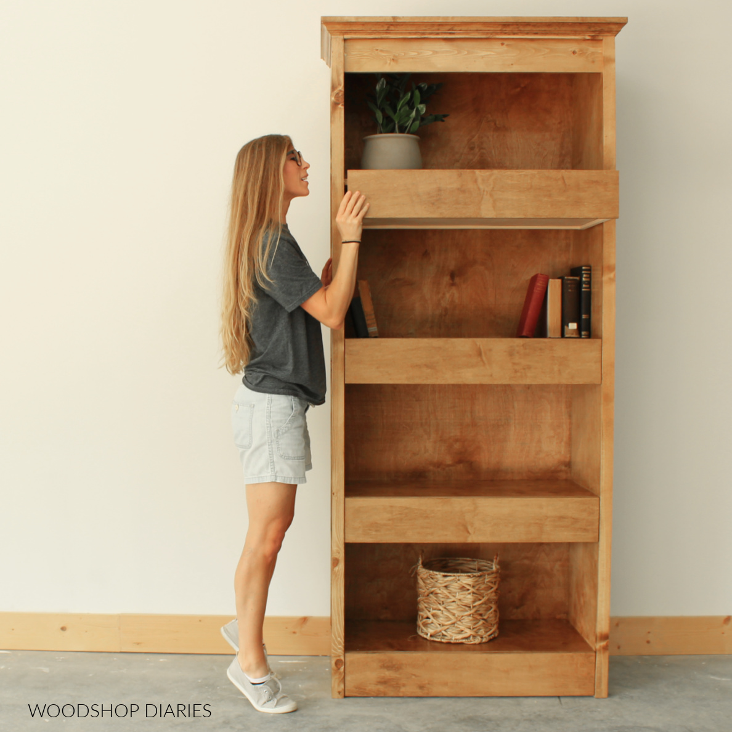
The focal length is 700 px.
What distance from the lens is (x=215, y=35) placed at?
239 centimetres

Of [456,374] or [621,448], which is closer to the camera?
[456,374]

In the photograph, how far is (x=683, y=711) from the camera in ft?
6.77

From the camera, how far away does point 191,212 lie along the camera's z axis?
95.5 inches

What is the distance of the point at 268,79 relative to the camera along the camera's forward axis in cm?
240

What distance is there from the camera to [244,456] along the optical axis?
2.03 metres

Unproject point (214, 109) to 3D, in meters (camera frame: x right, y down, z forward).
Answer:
(-0.52, -0.88, 2.40)

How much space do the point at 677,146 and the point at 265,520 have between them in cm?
187

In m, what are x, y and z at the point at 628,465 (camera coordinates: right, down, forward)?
(0.93, 0.35, 2.47)

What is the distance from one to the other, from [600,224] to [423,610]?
135 cm

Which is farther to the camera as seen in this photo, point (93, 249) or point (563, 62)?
point (93, 249)

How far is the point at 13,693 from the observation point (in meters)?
2.18

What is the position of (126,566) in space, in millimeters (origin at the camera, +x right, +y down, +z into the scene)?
(-859, 718, 2497)

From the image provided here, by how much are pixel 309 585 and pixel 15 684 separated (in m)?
0.99

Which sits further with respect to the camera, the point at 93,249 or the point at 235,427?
the point at 93,249

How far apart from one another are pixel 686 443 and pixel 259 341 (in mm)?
1548

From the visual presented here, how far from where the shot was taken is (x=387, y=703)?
2100mm

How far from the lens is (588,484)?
7.33 feet

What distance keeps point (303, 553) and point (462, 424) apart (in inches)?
28.6

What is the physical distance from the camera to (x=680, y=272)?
8.00 feet

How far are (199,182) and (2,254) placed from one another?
2.45 ft
